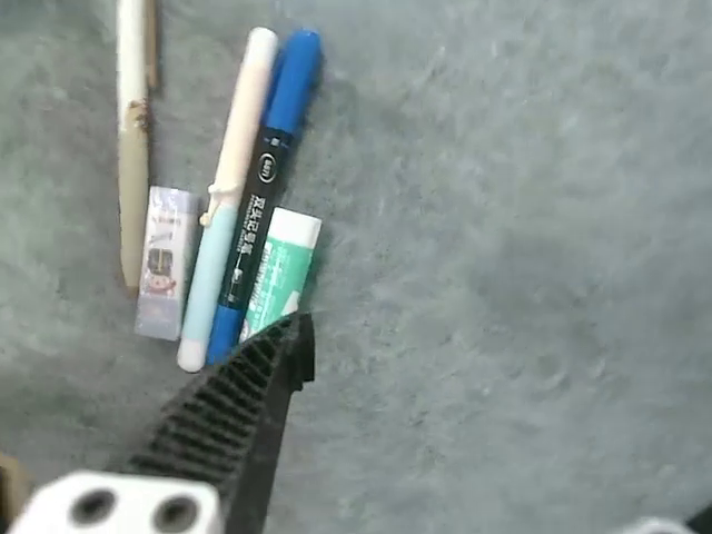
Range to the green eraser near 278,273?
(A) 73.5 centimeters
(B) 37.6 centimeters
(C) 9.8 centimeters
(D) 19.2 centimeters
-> (D) 19.2 centimeters
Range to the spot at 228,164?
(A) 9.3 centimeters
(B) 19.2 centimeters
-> (B) 19.2 centimeters
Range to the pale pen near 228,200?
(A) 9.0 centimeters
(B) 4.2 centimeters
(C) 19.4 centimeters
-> (C) 19.4 centimeters
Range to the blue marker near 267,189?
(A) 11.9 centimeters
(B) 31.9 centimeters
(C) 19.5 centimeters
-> (C) 19.5 centimeters
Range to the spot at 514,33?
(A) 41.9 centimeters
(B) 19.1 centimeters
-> (B) 19.1 centimeters
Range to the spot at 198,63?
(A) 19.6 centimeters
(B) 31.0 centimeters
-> (A) 19.6 centimeters
